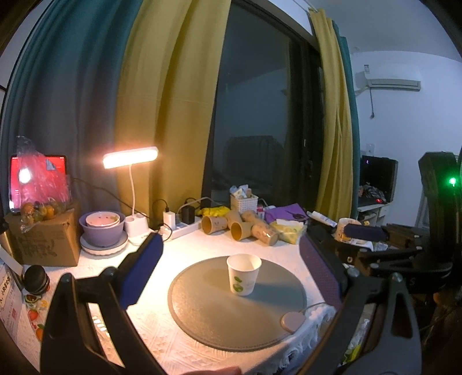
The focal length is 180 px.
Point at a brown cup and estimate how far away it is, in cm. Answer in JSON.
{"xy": [212, 224], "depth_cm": 63.3}
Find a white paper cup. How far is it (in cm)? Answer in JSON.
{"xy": [244, 280], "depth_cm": 32.3}
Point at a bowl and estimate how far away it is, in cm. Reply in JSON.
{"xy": [103, 236], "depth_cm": 40.1}
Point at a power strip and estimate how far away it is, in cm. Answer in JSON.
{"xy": [182, 229], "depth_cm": 62.4}
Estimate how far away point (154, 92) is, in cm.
48.6
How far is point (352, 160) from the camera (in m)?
1.094
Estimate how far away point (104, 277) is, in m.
0.062
